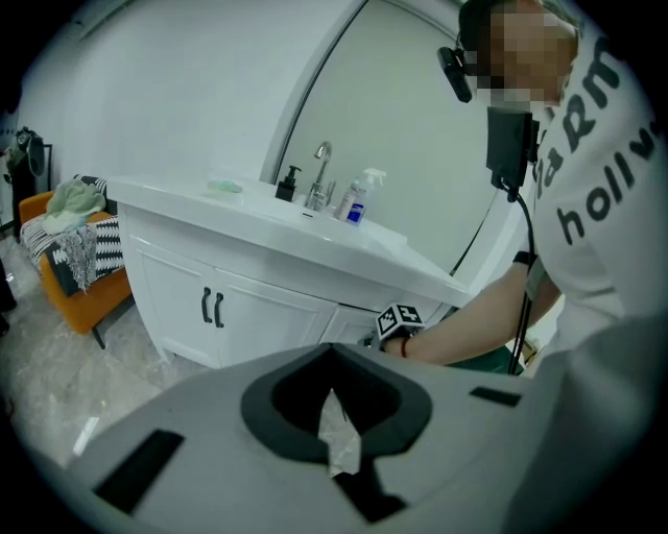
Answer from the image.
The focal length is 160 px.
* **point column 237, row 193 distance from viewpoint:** 51.2cm
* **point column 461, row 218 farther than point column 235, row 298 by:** 66.7cm
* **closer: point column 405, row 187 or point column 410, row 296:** point column 410, row 296
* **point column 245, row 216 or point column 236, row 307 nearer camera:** point column 245, row 216
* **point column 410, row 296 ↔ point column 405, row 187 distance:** 81.2cm
